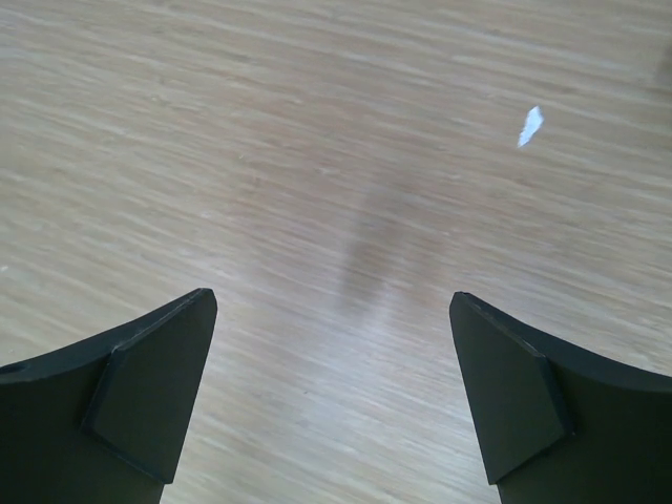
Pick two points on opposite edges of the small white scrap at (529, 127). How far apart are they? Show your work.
True size ≈ 2.8 cm
Opposite edges: (521, 146), (539, 109)
Size in the image = √((539 - 521)² + (146 - 109)²) = 41 px
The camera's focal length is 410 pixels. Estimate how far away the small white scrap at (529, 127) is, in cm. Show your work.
Depth = focal length × true size / size in the image = 410 × 2.8 / 41 = 28.0 cm
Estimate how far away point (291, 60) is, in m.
0.321
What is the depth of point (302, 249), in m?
0.319
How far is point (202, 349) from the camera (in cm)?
13.7
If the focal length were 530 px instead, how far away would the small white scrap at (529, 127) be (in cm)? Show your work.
Depth = focal length × true size / size in the image = 530 × 2.8 / 41 = 36.2 cm
